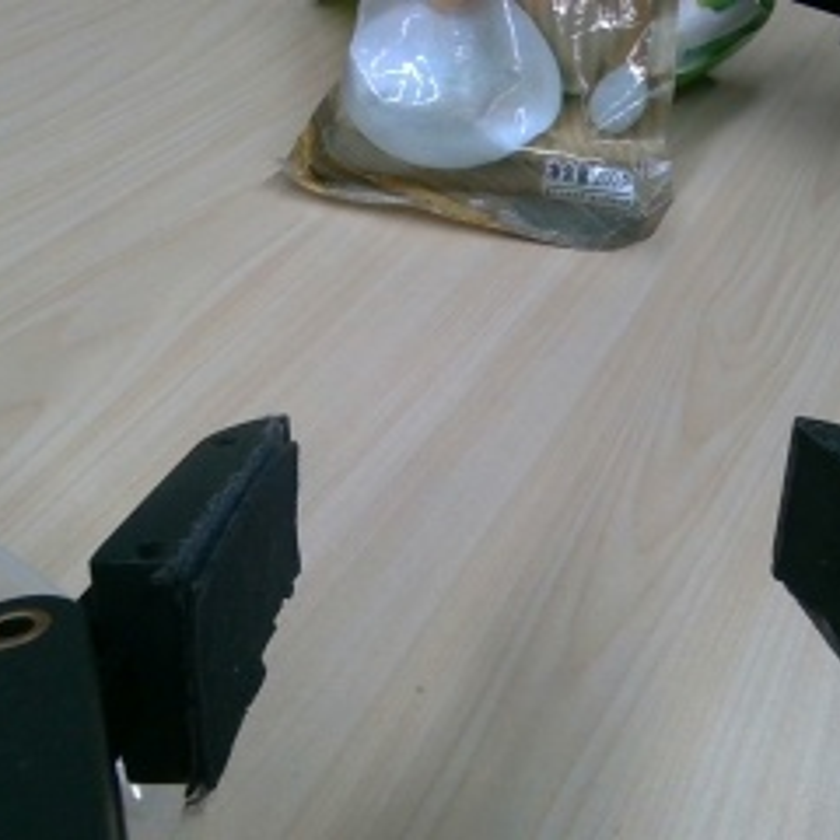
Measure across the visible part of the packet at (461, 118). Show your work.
Actual size ~ 13.2 cm
Edges: (315, 113), (661, 125)
Size in the image = sqrt((661 - 315)**2 + (125 - 113)**2) = 346 px
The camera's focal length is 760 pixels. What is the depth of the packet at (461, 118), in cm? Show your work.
Distance = focal length * actual size / size in the image = 760 * 13.2 / 346 = 29.0 cm
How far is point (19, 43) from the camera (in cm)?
33.9
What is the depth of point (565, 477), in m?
0.220
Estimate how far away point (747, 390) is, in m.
0.248
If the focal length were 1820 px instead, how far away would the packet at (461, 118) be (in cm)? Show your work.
Distance = focal length * actual size / size in the image = 1820 * 13.2 / 346 = 69.4 cm
